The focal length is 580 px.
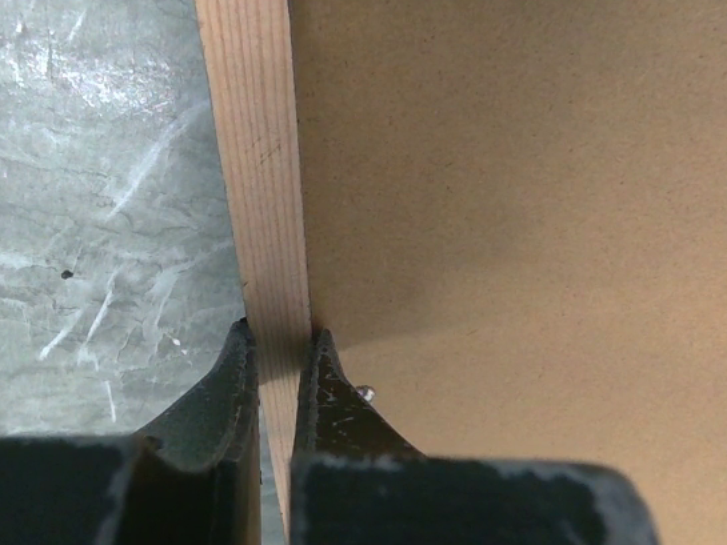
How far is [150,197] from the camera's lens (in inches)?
5.04

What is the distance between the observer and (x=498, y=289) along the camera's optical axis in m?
0.15

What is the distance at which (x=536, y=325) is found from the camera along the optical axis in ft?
0.53

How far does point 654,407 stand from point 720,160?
91 mm

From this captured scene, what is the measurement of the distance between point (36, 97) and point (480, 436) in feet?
0.52

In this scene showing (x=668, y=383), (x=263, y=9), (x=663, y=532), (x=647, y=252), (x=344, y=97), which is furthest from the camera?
(x=663, y=532)

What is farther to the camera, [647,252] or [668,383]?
[668,383]

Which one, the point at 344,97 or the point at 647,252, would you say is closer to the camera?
the point at 344,97

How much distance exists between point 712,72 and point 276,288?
0.10 metres

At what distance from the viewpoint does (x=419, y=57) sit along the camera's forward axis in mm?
110

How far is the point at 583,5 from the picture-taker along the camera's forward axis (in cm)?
10.7

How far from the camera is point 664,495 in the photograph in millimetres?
231

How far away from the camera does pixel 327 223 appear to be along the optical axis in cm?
13.1

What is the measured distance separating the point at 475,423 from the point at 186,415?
0.12m

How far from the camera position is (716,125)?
126mm

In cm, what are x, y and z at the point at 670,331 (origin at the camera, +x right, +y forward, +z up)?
(8.6, 16.8, -1.6)

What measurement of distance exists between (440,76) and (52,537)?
0.339 feet

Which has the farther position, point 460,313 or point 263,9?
point 460,313

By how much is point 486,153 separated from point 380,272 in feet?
0.12

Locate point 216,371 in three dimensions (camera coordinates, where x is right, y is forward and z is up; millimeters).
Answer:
(-27, 105, -18)

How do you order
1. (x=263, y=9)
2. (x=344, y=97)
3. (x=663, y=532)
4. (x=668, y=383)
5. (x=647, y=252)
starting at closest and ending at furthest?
(x=263, y=9)
(x=344, y=97)
(x=647, y=252)
(x=668, y=383)
(x=663, y=532)

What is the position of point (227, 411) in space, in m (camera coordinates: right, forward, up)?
(-0.021, 0.089, -0.022)

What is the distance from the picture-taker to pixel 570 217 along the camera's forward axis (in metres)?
0.14
